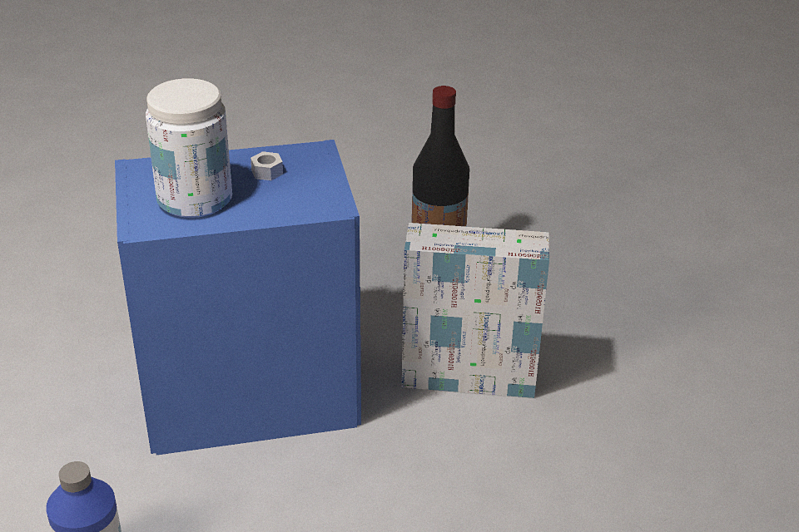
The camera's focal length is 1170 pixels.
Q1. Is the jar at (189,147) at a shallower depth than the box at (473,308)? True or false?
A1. true

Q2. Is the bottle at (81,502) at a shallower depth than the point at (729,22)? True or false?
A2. true

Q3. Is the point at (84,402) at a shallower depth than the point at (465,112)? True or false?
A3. true

